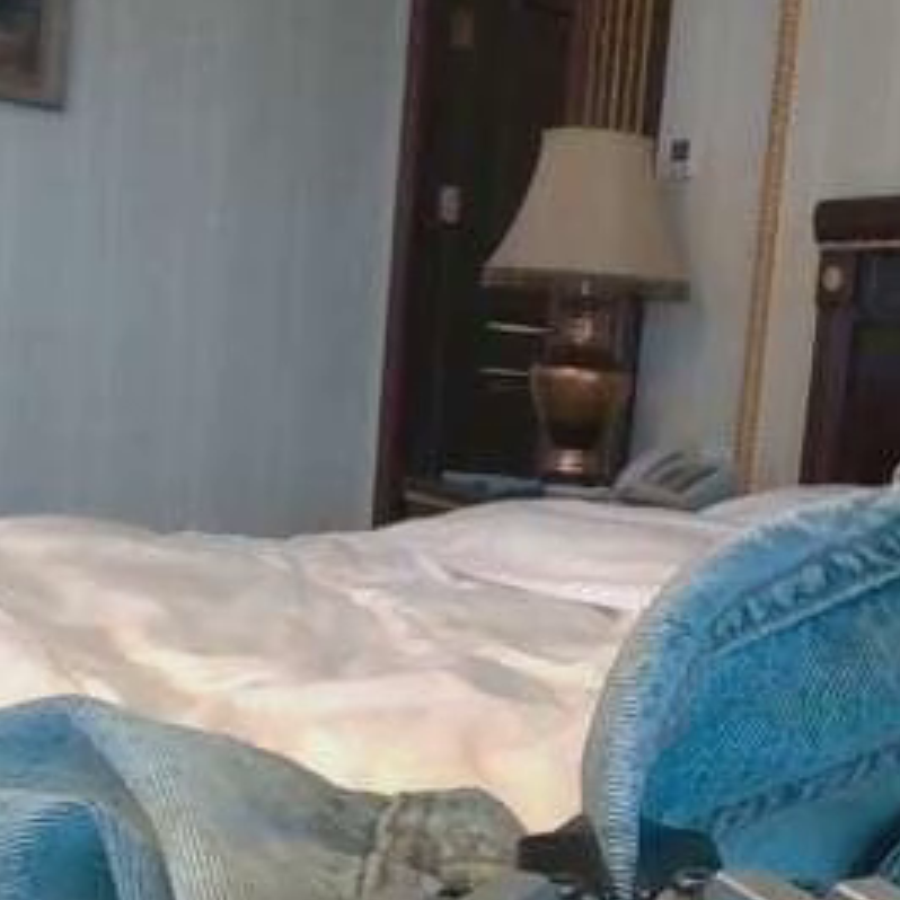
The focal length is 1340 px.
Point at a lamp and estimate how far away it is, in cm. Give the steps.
Position in the image: (590, 235)
Opposite edges: (534, 408), (641, 138)
Size in pixels = √((641 − 534)² + (408 − 138)²) = 290 px
True size ≈ 59.0 cm
Depth = focal length × true size / size in pixels = 1340 × 59.0 / 290 = 272.6 cm
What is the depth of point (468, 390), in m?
3.927
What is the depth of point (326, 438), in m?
3.932
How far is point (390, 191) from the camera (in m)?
3.936
